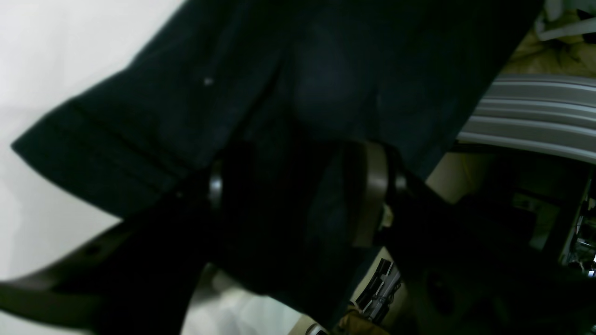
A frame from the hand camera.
**Question:** Camera distance of the spot at pixel column 152, row 23?
**Answer:** 111 mm

**Question:** If I drew a straight line from the spot at pixel column 125, row 53 to the spot at pixel column 101, row 16, how long would it be?
**Answer:** 16 mm

**Question:** I want to know how far the spot at pixel column 55, row 22 is from the camera.
**Answer:** 96 mm

**Question:** What distance separates the spot at pixel column 101, row 16 from the camera?
**Answer:** 103 mm

